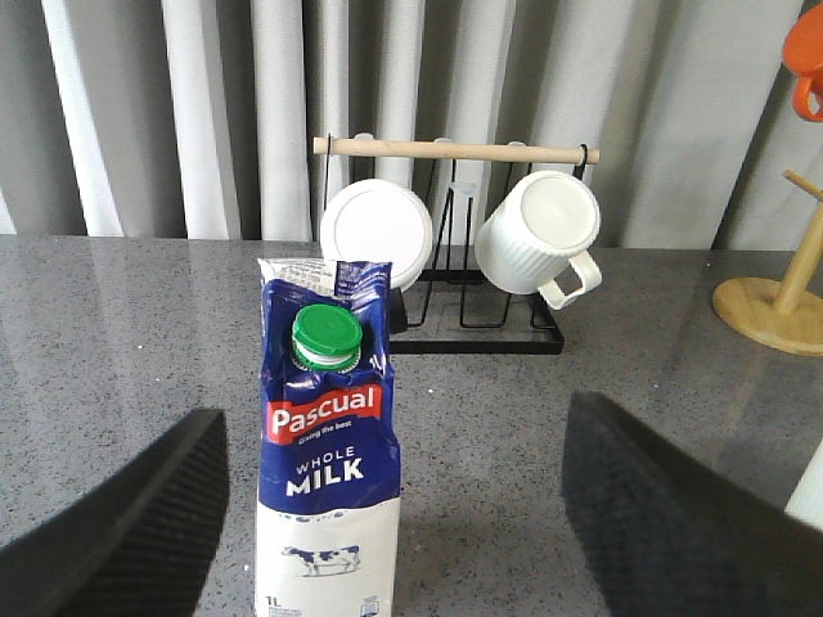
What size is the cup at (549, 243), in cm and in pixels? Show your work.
Physical size ≈ 11.3 cm
Edge pixels: (509, 292), (591, 193)
Size in the image = √((591 - 509)² + (292 - 193)²) = 129 px
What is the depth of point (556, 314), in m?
0.644
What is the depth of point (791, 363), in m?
0.607
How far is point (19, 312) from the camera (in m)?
0.572
